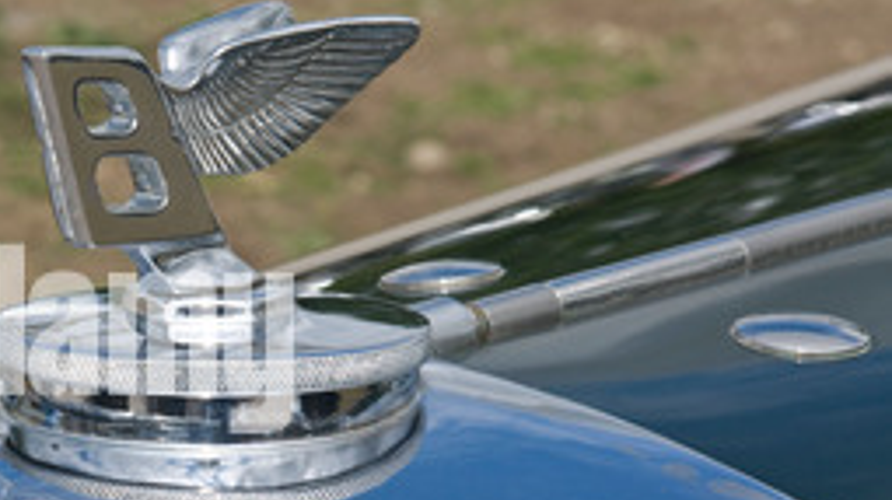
> What is the distance between the camera and the point at 890,312? A rough figure will do.
Around 29 inches.
> what is distance of the point at 236,484 to the camera
A rough figure will do.
Around 26 inches.
> Quick check: how far is the point at 222,92 from the point at 236,484? A rough figure will do.
Around 4 inches.
> What's the distance from my viewpoint to the letter b on badge near 113,148? A rough figure will do.
Around 26 inches.
> The point at 820,466 — depth? A rough figure will do.
Around 27 inches.
